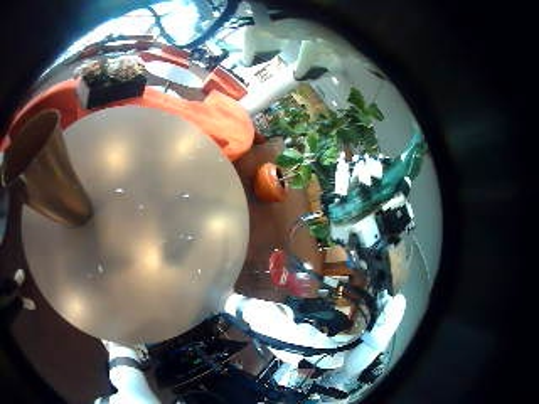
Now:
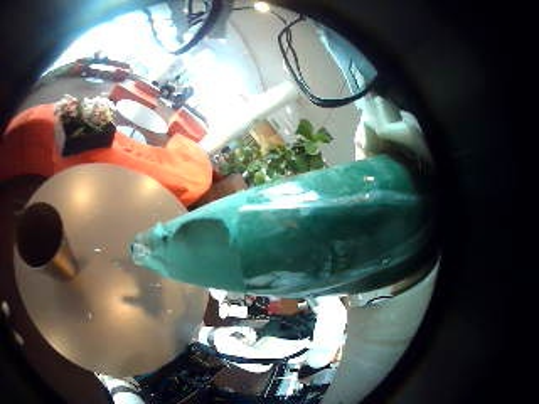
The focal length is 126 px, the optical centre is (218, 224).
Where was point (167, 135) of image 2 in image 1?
[203, 92]
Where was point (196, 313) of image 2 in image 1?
[228, 277]
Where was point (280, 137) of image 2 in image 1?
[326, 105]
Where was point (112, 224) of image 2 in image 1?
[139, 164]
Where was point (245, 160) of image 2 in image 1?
[291, 121]
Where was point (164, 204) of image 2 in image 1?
[202, 149]
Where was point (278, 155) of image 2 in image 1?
[329, 121]
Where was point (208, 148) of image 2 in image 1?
[248, 107]
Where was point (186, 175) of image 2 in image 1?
[226, 131]
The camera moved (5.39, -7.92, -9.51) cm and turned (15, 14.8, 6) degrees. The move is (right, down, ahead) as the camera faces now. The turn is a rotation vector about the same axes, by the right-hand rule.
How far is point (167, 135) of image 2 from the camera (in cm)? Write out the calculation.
Same point in image 1: (203, 92)
Lens distortion: too large to triangulate
Estimated depth ≈ 255.6 cm
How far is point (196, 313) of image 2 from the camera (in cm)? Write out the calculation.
Same point in image 1: (228, 277)
Lens distortion: too large to triangulate
Estimated depth ≈ 49.9 cm
